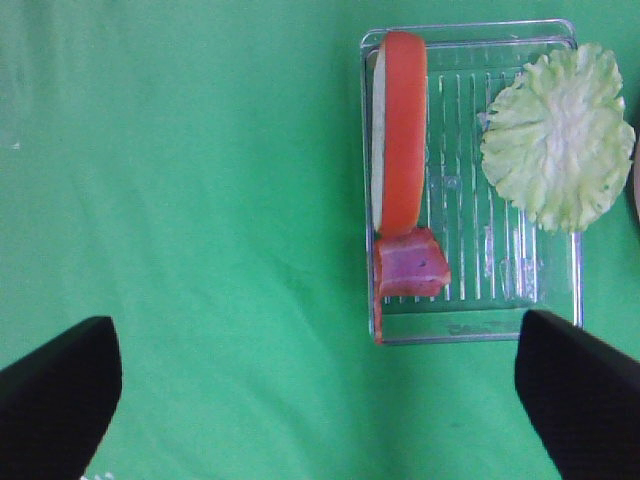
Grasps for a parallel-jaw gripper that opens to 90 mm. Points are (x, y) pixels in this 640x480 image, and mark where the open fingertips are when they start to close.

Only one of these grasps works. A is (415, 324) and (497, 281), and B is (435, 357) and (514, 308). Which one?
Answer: B

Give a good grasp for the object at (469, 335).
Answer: [[438, 346], [508, 316]]

